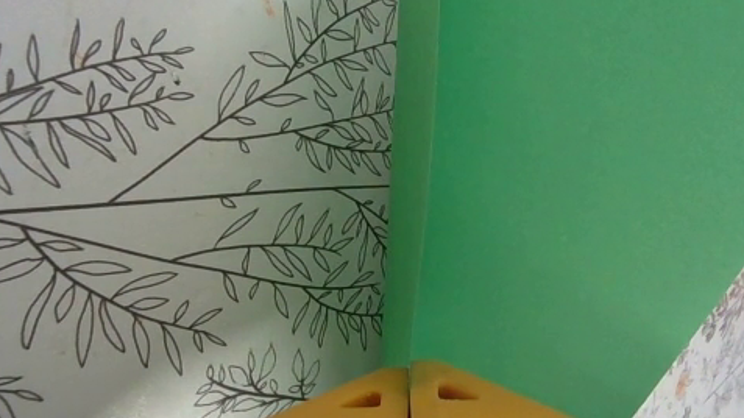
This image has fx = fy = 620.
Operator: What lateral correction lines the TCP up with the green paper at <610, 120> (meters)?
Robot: right 0.034 m
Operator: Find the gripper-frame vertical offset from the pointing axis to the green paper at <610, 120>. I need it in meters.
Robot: up 0.035 m
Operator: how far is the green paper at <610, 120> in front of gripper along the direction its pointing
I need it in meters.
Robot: ~0.027 m
